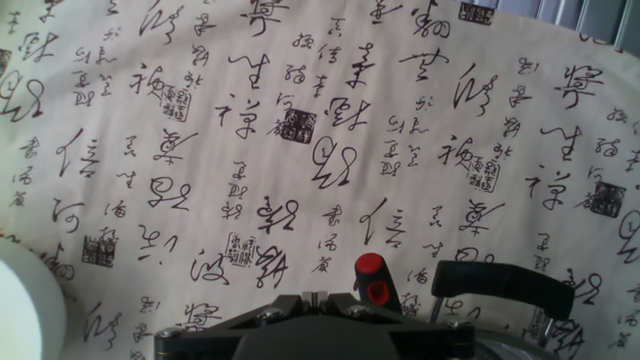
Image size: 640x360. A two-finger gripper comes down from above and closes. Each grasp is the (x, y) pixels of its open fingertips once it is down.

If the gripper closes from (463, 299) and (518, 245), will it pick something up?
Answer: Yes

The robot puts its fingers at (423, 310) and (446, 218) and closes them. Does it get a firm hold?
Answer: No

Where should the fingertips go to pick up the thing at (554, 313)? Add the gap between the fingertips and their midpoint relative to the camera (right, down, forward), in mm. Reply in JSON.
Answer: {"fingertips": [[489, 300], [502, 242]], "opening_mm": 48, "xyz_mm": [138, 76, 362]}

